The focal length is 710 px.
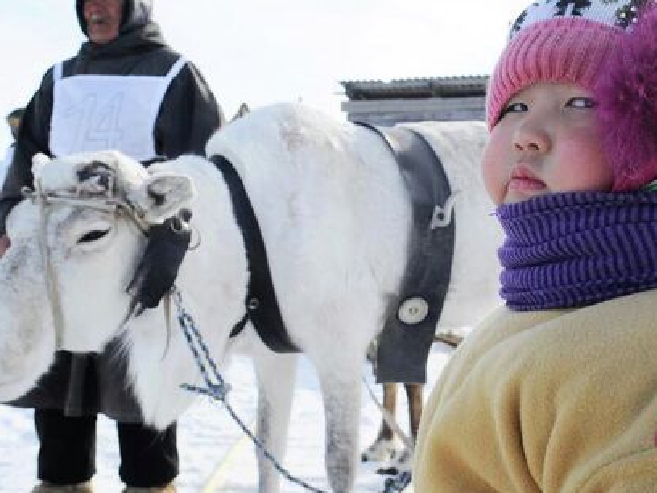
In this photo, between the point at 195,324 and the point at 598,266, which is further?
the point at 195,324

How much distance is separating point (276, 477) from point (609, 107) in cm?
259

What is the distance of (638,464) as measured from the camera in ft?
2.05

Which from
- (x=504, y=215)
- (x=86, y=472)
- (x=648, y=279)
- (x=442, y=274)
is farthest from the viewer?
(x=86, y=472)

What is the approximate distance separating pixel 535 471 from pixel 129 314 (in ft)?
6.51

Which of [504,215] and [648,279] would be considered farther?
[504,215]

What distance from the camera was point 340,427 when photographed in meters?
2.75

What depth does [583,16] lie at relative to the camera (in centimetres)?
96

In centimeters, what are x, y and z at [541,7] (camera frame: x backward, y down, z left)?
(-104, -36, -32)

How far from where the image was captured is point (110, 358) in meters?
3.07

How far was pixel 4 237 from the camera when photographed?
3.29m

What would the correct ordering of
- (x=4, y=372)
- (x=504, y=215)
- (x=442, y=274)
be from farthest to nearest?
(x=442, y=274) → (x=4, y=372) → (x=504, y=215)

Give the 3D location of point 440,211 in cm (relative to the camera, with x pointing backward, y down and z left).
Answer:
(-291, -14, -46)

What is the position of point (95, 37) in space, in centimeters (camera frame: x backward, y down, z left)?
(-343, -98, 108)

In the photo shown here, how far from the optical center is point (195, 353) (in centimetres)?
253

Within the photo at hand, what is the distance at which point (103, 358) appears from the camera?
3.14m

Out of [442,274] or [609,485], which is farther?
[442,274]

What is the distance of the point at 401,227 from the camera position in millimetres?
2873

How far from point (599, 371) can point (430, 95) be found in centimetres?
1223

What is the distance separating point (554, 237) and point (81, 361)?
2.80 m

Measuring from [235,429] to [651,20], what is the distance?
4.71m

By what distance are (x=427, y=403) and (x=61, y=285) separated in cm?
163

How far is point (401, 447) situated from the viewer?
4.72 metres
